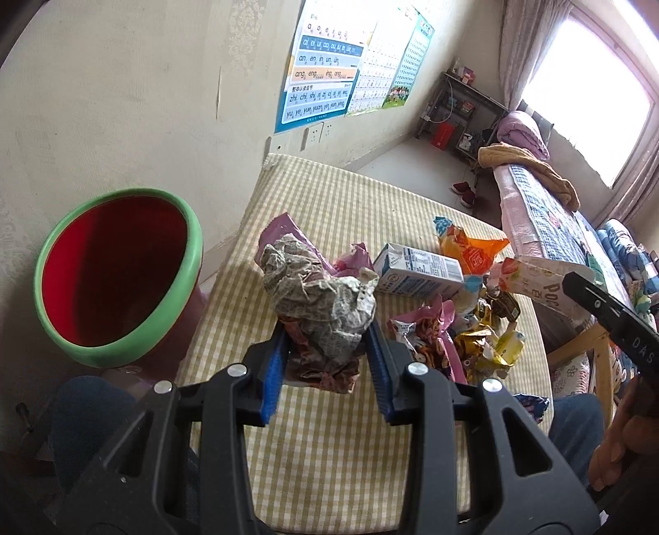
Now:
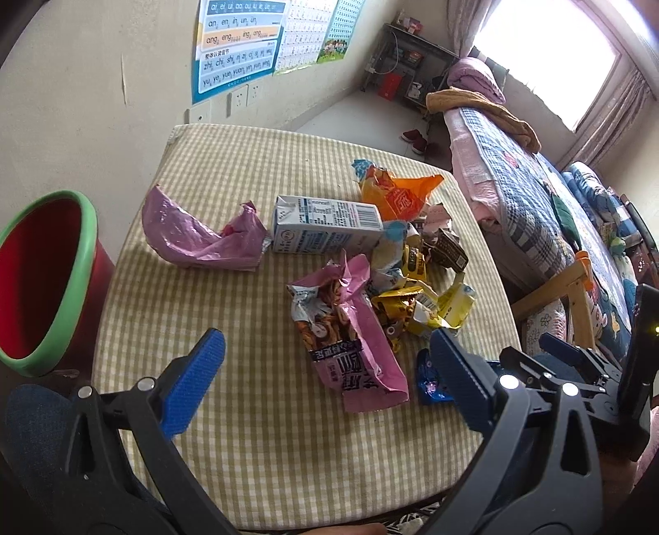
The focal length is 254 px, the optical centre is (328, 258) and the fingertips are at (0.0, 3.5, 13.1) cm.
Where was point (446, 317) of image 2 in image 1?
[502, 357]
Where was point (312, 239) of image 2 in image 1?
[410, 283]
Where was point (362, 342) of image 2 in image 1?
[451, 369]
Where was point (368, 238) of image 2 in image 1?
[451, 287]
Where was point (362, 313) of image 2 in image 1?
[448, 347]
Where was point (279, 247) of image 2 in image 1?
[381, 287]
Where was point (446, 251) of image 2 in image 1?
[506, 303]
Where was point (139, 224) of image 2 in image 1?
[246, 243]
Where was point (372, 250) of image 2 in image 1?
[452, 297]
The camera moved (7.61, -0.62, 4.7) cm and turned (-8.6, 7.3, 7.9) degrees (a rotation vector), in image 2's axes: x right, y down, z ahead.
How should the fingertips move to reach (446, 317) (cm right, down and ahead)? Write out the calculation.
Match in image 1: (502, 357)
Lens distortion: too large to triangulate
Estimated depth ≈ 25.6 cm
Right of the camera ≈ 13.2 cm
Down from the camera ≈ 6.7 cm
Offset = (right, down, depth) − fingertips = (13.2, 6.7, 25.6) − (0.0, 3.5, 13.1) = (13.2, 3.2, 12.5) cm
Between the fingers? no
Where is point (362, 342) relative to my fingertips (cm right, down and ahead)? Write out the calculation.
Match in image 1: (451, 369)
Lens distortion: too large to triangulate
Estimated depth ≈ 18.9 cm
Right of the camera ≈ 2.6 cm
Down from the camera ≈ 6.6 cm
Offset = (right, down, depth) − fingertips = (2.6, 6.6, 18.9) − (0.0, 3.5, 13.1) = (2.6, 3.1, 5.8) cm
Between the fingers? no
